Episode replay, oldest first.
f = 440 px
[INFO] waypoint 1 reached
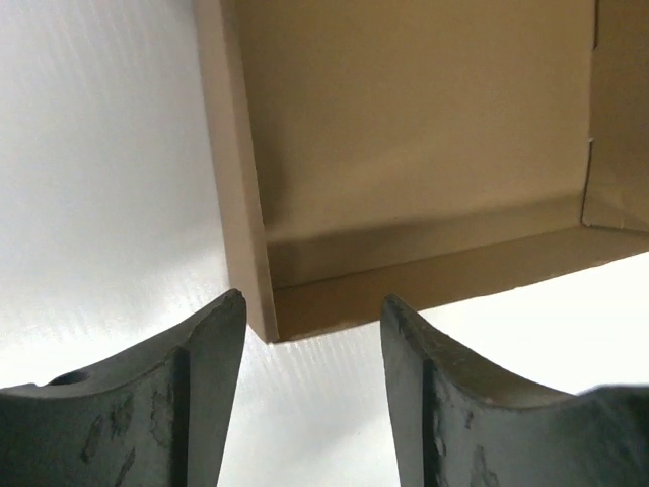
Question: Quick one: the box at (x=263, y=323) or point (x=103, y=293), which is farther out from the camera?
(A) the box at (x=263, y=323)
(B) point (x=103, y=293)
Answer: B

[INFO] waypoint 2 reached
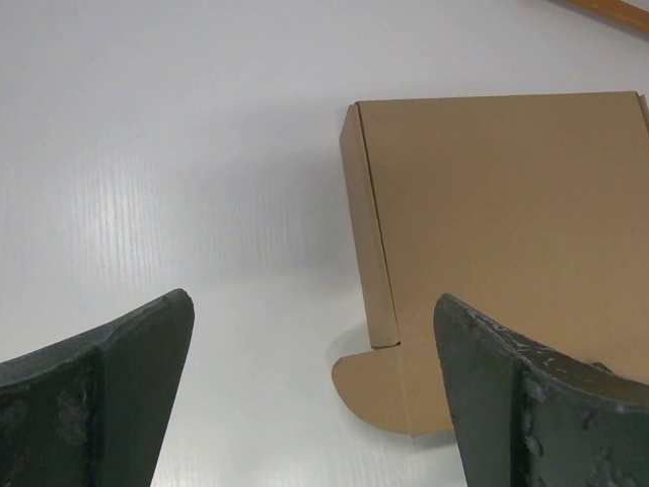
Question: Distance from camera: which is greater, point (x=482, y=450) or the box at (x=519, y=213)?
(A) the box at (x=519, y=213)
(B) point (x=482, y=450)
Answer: A

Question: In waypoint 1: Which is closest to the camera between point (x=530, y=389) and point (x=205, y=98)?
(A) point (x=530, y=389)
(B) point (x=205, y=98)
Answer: A

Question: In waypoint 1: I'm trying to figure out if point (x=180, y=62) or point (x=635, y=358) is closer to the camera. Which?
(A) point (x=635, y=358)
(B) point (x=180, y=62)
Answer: B

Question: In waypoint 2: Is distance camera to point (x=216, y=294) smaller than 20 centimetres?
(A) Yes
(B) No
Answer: B

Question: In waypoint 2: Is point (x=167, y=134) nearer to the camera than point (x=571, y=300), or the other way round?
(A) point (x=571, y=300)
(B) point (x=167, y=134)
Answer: A

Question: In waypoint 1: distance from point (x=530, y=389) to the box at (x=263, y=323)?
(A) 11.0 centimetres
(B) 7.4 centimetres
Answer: A

